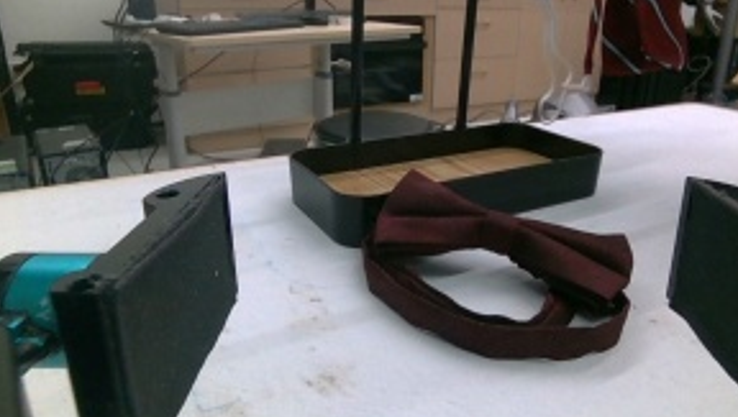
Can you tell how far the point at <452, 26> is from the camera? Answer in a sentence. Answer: The point at <452, 26> sits 106.9 in from the camera.
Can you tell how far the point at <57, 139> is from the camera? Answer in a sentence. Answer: In camera coordinates, the point at <57, 139> has a depth of 63.7 in.
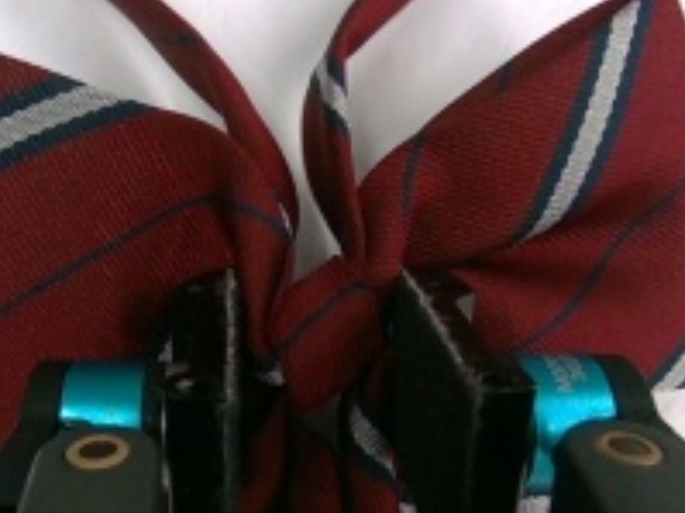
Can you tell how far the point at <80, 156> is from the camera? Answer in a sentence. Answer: The point at <80, 156> sits 3.6 in from the camera.
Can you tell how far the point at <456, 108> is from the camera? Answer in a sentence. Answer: In camera coordinates, the point at <456, 108> has a depth of 3.9 in.
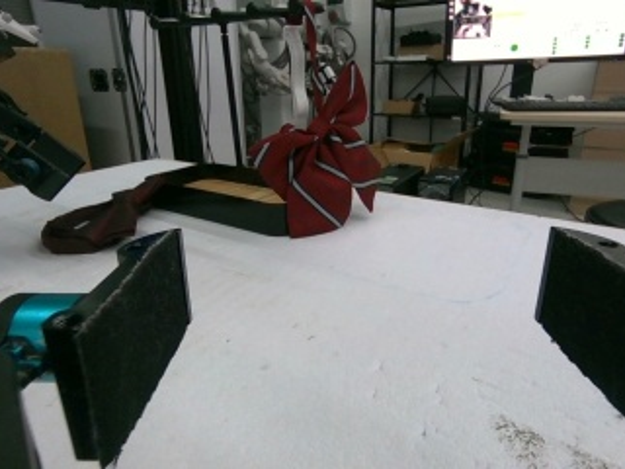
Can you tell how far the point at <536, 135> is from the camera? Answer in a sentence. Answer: The point at <536, 135> sits 96.1 in from the camera.
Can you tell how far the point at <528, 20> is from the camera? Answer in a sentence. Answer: In camera coordinates, the point at <528, 20> has a depth of 57.6 in.
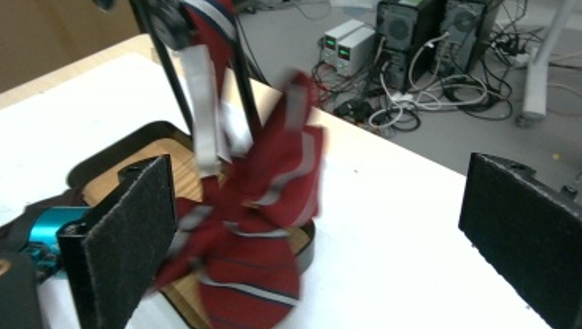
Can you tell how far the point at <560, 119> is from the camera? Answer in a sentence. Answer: The point at <560, 119> sits 51.0 in from the camera.
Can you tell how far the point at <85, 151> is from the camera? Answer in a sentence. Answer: In camera coordinates, the point at <85, 151> has a depth of 13.6 in.
